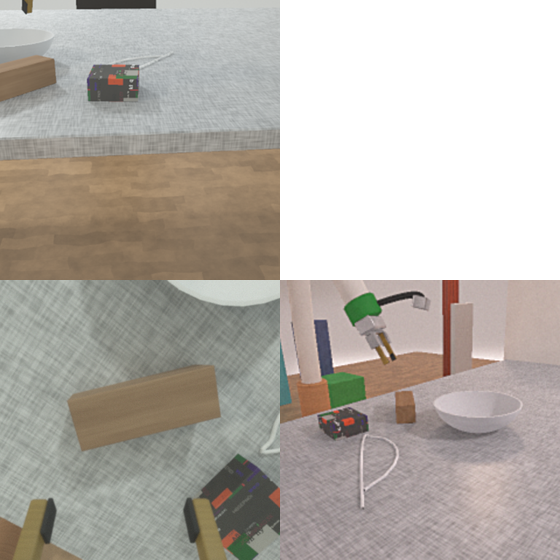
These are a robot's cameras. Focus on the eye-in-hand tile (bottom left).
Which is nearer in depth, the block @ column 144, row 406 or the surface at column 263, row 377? block @ column 144, row 406
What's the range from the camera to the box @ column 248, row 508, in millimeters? 231
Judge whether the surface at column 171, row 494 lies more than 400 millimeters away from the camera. no
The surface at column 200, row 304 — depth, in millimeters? 215
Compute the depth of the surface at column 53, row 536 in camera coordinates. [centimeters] 24.7
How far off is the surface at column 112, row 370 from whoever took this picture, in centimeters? 21.7
